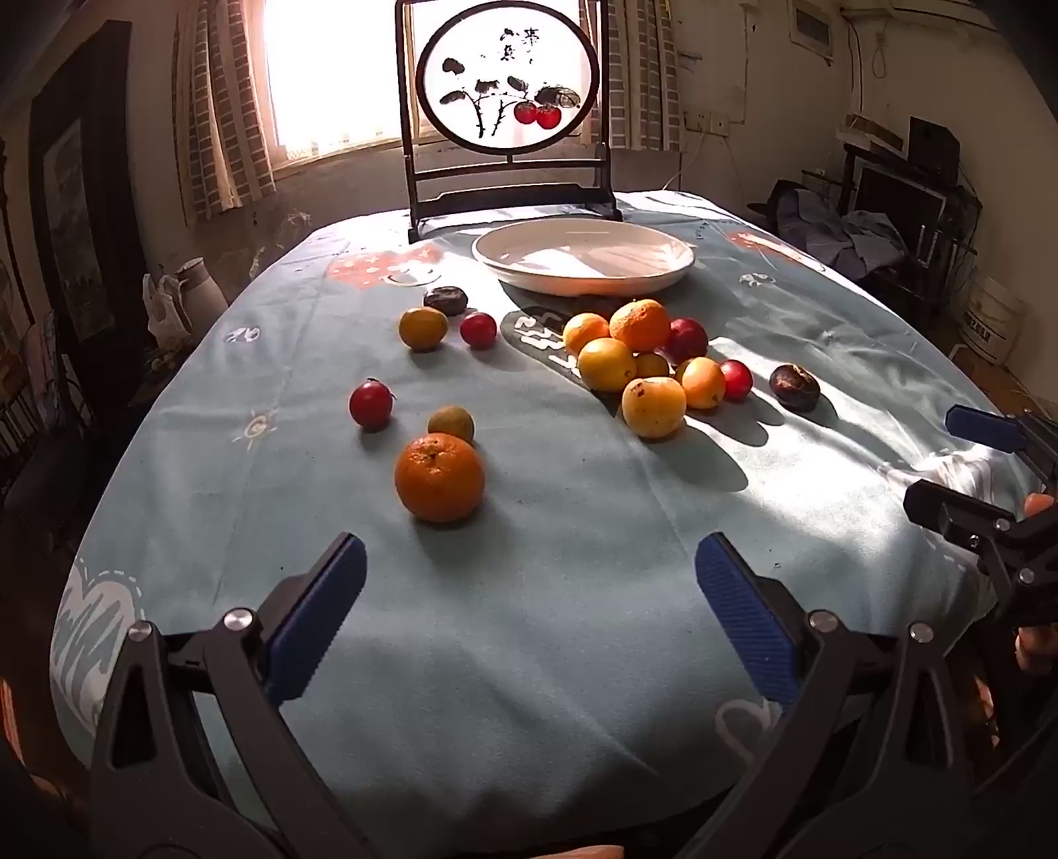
Q1. Is the big orange at pixel (438, 475)'s width bigger than 1 in? (yes/no)
A1. Yes

Q2. Of the two, the plate at pixel (549, 254) and the big orange at pixel (438, 475), which one is farther back?
A2. The plate

Q3. What distance separates the big orange at pixel (438, 475) from the plate at pixel (549, 254), in inches?
A3. 15.3 in

